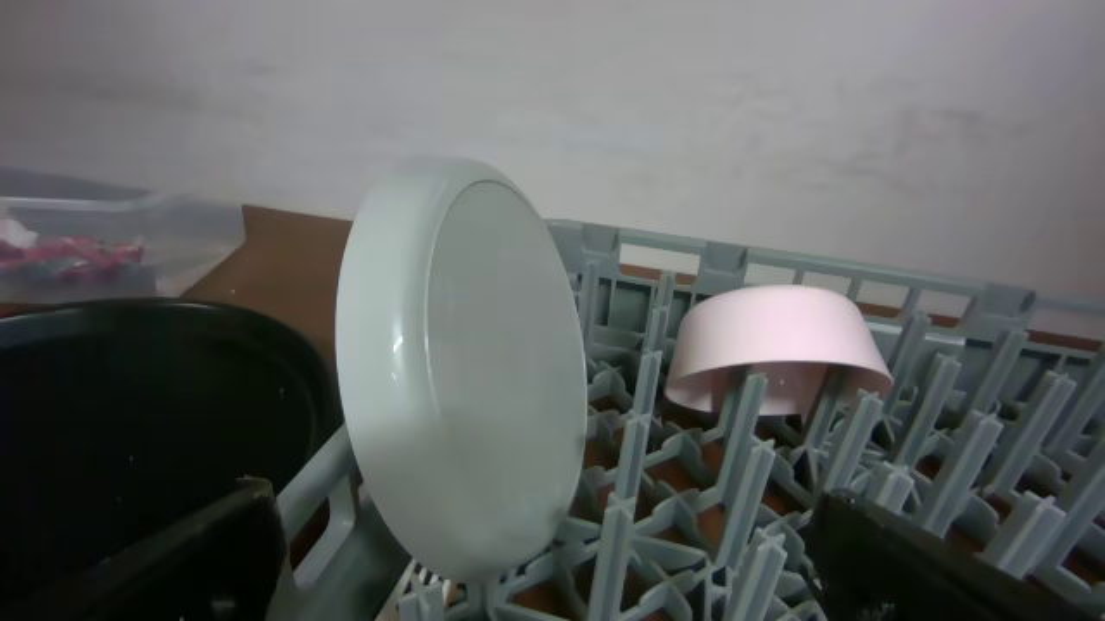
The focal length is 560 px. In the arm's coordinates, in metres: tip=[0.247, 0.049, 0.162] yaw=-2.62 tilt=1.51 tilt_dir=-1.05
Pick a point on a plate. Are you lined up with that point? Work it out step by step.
Plate: pixel (467, 363)
Spot straight below the gripper: below the picture
Error right in the picture ≈ -0.028 m
Error up in the picture ≈ 0.102 m
Picture right, in the arm's axes = (cos(yaw), sin(yaw)) = (cos(-2.62), sin(-2.62)) = (-0.867, -0.498)
Picture up, in the arm's axes = (-sin(yaw), cos(yaw)) = (0.498, -0.867)
Move = error right × picture right + error up × picture up = -0.028 × (-0.867, -0.498) + 0.102 × (0.498, -0.867) = (0.075, -0.074) m
Target = tip + move = (0.247, 0.049) + (0.075, -0.074) = (0.322, -0.025) m
Length of the move = √(0.075² + (-0.074)²) = 0.105 m
Lined up (within 0.02 m)? 0.105 ≥ 0.02, so no
